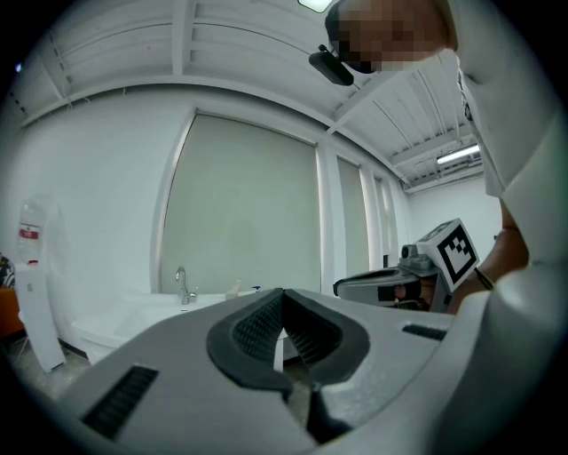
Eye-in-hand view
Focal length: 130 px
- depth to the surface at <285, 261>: 4 ft
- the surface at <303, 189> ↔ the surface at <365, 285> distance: 5 ft
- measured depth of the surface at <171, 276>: 3 ft
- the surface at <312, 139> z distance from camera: 6 ft
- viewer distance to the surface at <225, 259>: 4 ft
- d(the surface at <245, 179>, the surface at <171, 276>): 4 ft
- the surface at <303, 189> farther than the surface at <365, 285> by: 5 ft
